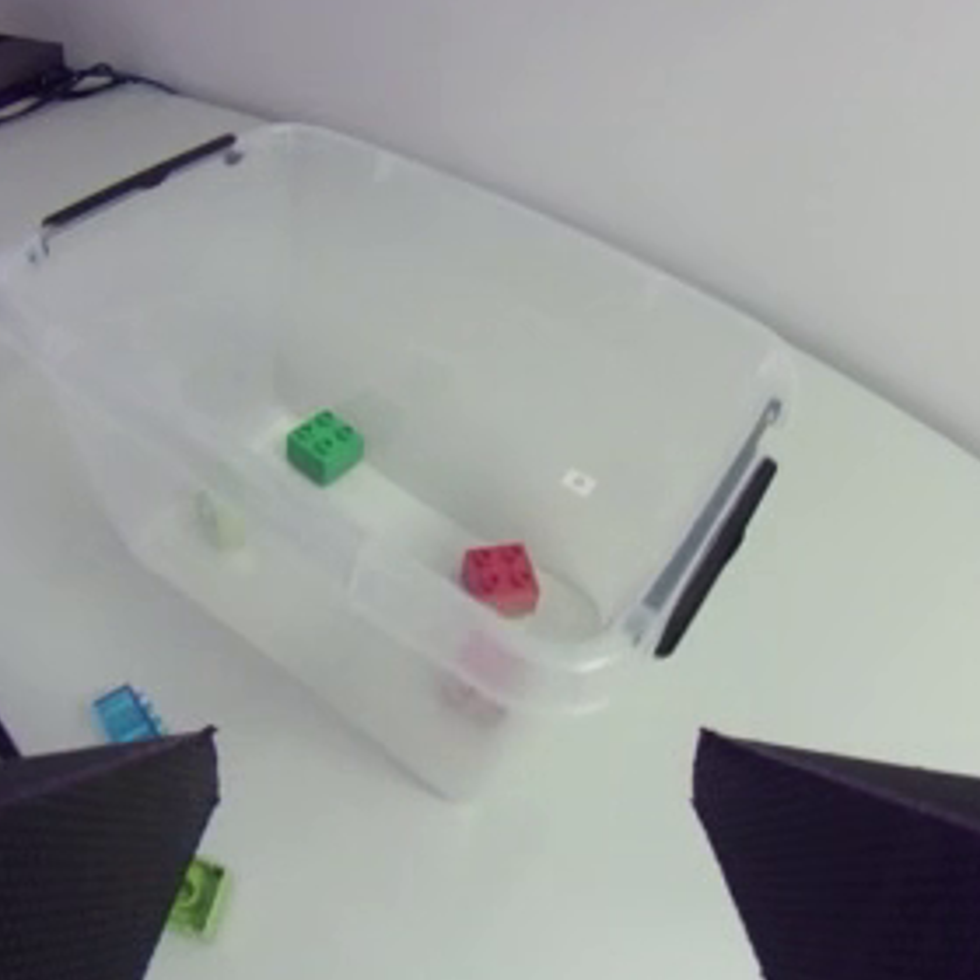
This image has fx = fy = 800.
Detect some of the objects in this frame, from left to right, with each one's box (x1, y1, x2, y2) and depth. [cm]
1. blue toy brick: [94, 682, 164, 742], 31.5 cm
2. lime green toy brick: [168, 858, 228, 942], 28.2 cm
3. lime green toy brick: [287, 410, 364, 486], 43.3 cm
4. red toy brick: [462, 542, 539, 620], 39.3 cm

